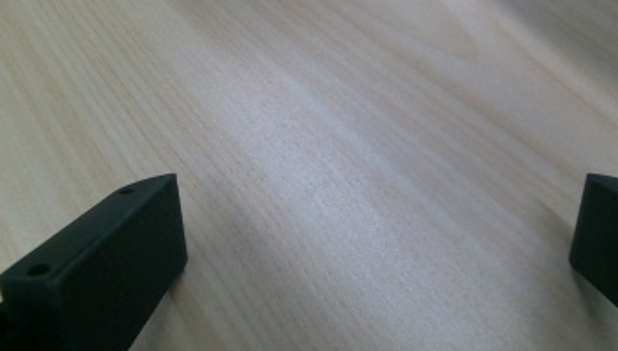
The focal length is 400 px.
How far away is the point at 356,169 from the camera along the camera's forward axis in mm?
136

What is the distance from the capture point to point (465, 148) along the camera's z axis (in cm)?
13.5

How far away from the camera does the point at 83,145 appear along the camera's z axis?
147 mm

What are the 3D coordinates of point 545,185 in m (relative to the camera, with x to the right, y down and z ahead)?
(0.080, 0.003, 0.129)

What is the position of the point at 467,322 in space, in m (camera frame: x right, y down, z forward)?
(0.046, 0.042, 0.113)

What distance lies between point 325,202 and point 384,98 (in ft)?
0.153

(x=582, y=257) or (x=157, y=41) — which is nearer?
(x=582, y=257)

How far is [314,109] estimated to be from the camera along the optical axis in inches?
5.82

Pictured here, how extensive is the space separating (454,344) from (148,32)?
0.529ft

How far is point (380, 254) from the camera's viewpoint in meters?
0.123

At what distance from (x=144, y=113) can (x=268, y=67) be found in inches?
1.92

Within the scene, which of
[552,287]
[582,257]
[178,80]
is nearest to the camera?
[582,257]

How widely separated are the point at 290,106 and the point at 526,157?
0.086 metres

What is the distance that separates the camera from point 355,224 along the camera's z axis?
128 mm

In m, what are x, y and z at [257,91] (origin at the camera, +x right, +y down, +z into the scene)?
(-0.019, -0.032, 0.153)

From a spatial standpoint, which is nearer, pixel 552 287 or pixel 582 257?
pixel 582 257

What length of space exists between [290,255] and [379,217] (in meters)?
0.031

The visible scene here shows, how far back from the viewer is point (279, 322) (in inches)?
4.60

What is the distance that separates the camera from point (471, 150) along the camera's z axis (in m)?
0.135

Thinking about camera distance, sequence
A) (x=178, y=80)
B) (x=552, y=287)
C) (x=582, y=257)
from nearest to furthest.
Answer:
(x=582, y=257) < (x=552, y=287) < (x=178, y=80)

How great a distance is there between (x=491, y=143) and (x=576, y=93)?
0.136 feet

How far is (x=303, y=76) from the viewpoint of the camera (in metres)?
0.154
